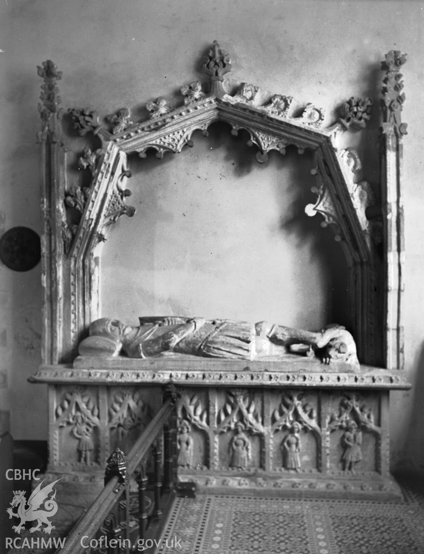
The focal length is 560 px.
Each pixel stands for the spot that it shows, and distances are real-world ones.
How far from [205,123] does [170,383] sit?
6.62 ft

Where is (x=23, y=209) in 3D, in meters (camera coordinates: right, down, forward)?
(-1.60, -0.58, 4.74)

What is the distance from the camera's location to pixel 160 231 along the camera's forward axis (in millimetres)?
4648

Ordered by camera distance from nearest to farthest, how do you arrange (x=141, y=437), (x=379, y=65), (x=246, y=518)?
(x=141, y=437) → (x=246, y=518) → (x=379, y=65)

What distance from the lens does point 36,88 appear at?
4.68 meters

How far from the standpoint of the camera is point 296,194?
4543mm

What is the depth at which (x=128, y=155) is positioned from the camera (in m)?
4.55

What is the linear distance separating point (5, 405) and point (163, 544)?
2146 millimetres

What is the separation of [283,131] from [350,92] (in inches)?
24.6

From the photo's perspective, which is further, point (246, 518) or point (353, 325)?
point (353, 325)

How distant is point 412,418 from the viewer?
4.54 meters

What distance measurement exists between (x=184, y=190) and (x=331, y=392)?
6.49 feet

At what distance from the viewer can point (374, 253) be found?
4238 millimetres

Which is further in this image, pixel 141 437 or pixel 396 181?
pixel 396 181

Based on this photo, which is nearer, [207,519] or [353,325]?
[207,519]

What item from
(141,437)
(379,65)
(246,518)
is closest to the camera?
(141,437)

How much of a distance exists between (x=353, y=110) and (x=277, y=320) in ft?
5.72

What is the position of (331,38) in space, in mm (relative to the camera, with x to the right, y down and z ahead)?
(937, -1876, 4398)

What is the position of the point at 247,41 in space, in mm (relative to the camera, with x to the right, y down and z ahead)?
(284, -1871, 4453)

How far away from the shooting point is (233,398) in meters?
4.10

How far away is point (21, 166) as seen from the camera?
4719mm

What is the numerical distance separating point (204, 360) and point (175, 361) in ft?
0.71

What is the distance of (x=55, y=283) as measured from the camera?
14.5 ft
